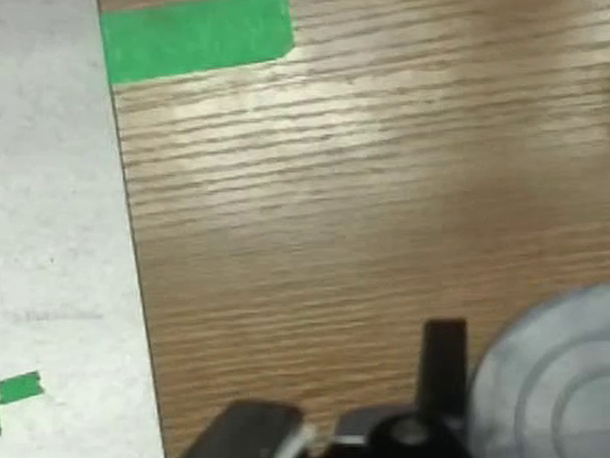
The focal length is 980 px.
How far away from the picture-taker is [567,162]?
0.312m

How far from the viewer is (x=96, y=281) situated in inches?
39.93

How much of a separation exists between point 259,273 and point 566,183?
0.338 feet

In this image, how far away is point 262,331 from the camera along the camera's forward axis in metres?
0.312

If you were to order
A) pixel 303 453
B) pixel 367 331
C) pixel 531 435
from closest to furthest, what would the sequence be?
pixel 303 453 < pixel 531 435 < pixel 367 331

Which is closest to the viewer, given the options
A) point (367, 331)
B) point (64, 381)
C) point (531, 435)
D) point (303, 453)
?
point (303, 453)

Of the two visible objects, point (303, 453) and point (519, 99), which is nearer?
point (303, 453)

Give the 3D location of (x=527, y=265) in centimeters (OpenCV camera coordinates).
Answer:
(7.2, 1.2, 30.9)

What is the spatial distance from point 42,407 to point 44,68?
1.129 feet

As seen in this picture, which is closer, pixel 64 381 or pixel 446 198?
pixel 446 198

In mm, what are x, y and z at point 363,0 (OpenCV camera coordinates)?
(20, -74, 324)

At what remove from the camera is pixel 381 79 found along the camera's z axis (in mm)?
320

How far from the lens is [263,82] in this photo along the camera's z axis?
12.72 inches

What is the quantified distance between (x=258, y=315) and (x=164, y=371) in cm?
3.4

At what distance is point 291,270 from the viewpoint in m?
0.314

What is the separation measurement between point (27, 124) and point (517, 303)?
2.698 feet

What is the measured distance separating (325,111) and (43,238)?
754 mm

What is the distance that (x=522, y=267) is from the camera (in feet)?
1.014

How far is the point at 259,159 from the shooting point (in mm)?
320

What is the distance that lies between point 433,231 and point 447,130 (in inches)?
1.32

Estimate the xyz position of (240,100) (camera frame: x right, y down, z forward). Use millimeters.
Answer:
(-20, -41, 323)

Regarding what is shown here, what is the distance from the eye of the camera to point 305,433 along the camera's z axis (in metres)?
0.122

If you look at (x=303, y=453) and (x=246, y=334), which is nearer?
(x=303, y=453)
